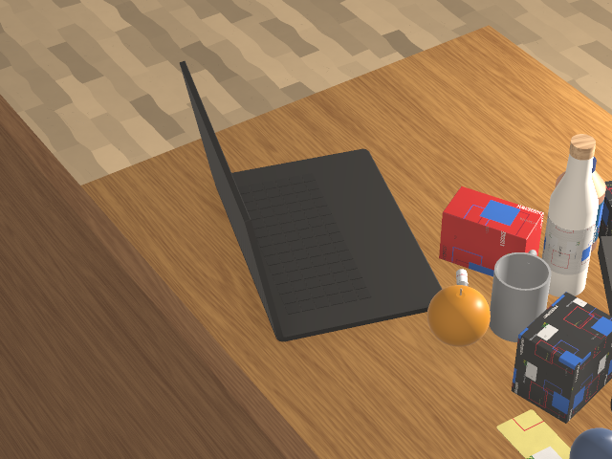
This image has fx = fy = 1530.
(1) I wonder if point <336, 202> is further away from the camera than the box seen at <564, 357>. Yes or no?
Solution: yes
(2) What depth does the camera see point <264, 186> at? Roughly is fine. Don't use digits.
Solution: two hundred twelve centimetres
(3) Find the real distance, not the image one, between point <218, 122> and the box seen at <564, 357>. Roughly is fine. Don't use digits.
Solution: one hundred eighty-four centimetres
(4) point <120, 351> further from lens than the mug seen at <518, 293>
Yes or no?
Solution: no
(5) Need depth of the laptop seen at <320, 238> from the camera. Roughly is fine. Don't use digits.
Solution: two hundred four centimetres
(6) Between the laptop seen at <320, 238> and the mug seen at <518, 293>, what's the distance? Roughly is fine. Don't use digits.
Solution: thirty-one centimetres
